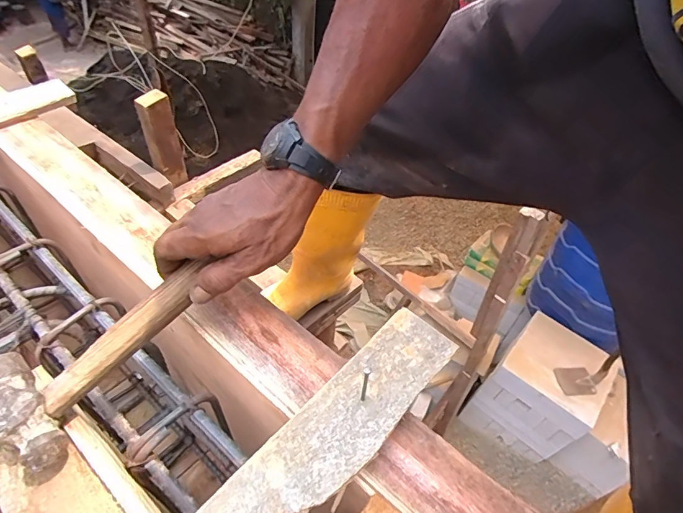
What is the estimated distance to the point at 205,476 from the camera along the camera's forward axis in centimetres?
64.5

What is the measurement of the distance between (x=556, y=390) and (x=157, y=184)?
248.3 cm

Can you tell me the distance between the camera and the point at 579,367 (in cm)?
250.8

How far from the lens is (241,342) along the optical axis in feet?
1.192

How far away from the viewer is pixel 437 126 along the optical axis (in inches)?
16.89

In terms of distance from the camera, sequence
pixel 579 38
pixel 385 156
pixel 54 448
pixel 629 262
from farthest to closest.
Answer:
pixel 385 156 > pixel 579 38 > pixel 629 262 > pixel 54 448

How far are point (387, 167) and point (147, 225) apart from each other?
28.5 cm

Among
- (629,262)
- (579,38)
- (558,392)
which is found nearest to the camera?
(629,262)

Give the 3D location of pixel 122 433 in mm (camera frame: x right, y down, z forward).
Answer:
(-184, 148, 348)

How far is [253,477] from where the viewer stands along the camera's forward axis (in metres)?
0.275

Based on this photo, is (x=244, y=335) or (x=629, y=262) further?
(x=244, y=335)

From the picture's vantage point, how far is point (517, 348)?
8.691ft

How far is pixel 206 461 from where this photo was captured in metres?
0.630

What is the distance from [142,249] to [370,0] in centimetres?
31.5

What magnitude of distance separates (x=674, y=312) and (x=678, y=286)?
0.69 inches

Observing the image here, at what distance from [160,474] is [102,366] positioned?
3.95 inches

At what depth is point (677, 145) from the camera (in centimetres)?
29.9

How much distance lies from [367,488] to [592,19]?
0.412 meters

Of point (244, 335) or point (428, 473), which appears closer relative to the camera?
point (428, 473)

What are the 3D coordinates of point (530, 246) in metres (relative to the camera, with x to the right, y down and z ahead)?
(0.909, -0.046, 1.995)

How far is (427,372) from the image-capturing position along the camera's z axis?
0.333m

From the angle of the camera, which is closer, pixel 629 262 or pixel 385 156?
pixel 629 262

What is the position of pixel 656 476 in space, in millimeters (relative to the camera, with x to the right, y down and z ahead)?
(225, 156, 296)
